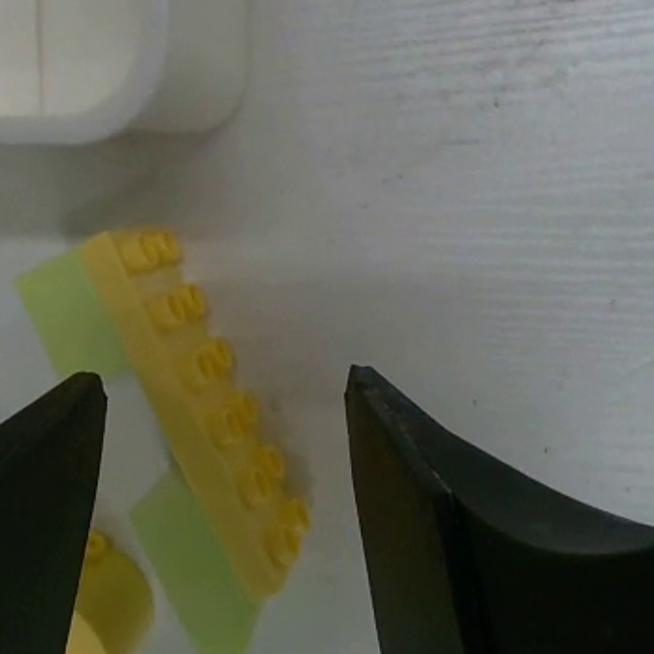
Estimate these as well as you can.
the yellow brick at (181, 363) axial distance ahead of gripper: 2cm
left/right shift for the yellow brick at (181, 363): Left by 1cm
